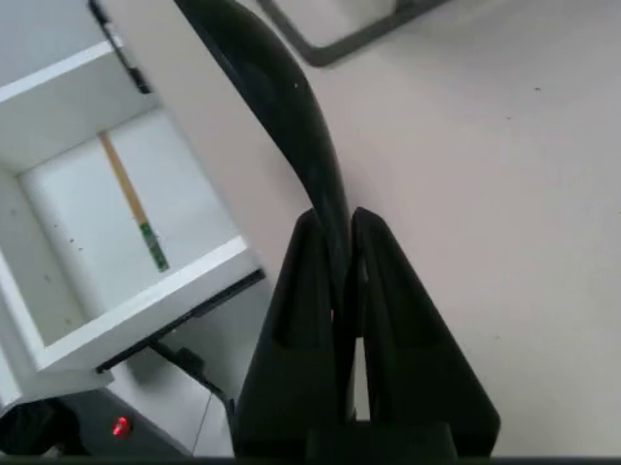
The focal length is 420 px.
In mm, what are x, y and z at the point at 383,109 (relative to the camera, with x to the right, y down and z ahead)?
(34, -59, 201)

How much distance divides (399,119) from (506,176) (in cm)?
5.6

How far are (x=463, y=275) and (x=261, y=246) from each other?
0.087 meters

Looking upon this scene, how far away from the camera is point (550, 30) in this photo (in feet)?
0.729

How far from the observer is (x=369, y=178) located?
19.1 cm

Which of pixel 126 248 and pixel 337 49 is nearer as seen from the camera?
pixel 337 49

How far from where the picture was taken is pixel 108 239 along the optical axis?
23.51 inches

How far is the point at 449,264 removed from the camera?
0.596 feet

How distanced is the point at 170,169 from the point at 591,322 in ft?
1.868

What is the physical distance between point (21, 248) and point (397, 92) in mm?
493

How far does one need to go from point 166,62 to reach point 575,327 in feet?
0.724

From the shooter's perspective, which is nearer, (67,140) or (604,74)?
(604,74)

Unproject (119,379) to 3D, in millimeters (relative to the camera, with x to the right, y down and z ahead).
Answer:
(-302, 231, 657)

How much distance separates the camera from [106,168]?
0.622 m

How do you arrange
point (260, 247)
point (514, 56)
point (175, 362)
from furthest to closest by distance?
point (175, 362), point (514, 56), point (260, 247)

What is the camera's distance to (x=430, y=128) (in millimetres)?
199

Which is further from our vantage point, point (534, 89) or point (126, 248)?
point (126, 248)

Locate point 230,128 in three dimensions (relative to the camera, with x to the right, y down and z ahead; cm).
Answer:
(-3.7, -4.8, 19.4)

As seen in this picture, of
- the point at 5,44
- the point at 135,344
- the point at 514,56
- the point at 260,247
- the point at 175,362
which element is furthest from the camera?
the point at 5,44

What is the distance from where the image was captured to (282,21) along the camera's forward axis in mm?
206

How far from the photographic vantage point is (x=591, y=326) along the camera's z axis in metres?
0.179

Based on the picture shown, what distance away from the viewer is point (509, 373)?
17.1 centimetres

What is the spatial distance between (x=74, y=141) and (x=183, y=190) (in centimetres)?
17.9
